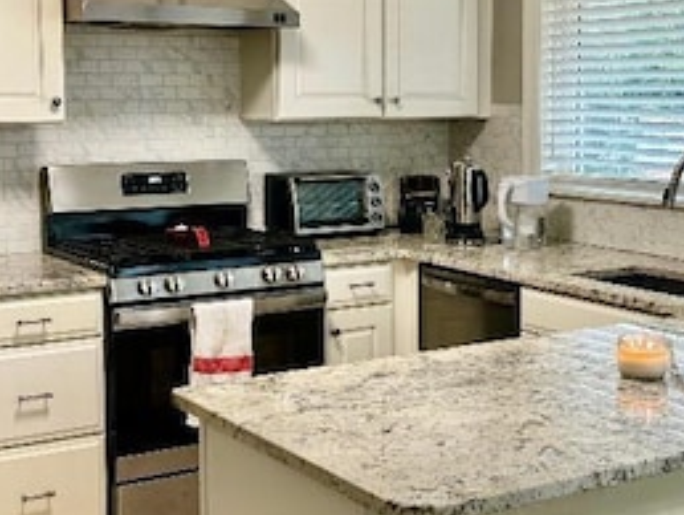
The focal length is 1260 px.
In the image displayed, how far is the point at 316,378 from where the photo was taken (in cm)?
248

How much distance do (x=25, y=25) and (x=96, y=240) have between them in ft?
2.57

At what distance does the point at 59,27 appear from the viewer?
396 centimetres

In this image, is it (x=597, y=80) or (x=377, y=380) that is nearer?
(x=377, y=380)

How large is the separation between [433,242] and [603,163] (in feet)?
2.26

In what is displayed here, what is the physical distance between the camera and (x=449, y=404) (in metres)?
2.28

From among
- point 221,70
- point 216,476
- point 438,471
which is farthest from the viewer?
point 221,70

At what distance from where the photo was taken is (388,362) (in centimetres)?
262

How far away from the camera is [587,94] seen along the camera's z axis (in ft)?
14.7

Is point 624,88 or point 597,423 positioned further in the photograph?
point 624,88

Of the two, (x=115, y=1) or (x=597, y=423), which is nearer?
(x=597, y=423)

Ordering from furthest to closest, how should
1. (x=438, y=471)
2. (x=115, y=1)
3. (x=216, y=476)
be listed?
(x=115, y=1)
(x=216, y=476)
(x=438, y=471)

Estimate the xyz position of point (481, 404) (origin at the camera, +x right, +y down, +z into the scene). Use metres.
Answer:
(0.25, 0.27, 2.28)

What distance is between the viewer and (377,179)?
16.0ft

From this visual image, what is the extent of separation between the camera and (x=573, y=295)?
3.67m

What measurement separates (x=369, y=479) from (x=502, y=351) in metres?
0.91

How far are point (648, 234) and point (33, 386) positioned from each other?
6.70 ft

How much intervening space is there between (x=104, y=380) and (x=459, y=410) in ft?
6.12

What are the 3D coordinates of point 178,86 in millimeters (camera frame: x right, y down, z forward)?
(-580, -614, 4533)

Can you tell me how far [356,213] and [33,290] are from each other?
148cm

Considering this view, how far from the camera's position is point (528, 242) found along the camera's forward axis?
446 centimetres

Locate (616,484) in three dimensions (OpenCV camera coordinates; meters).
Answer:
(0.44, 0.36, 1.97)

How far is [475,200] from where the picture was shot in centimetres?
466
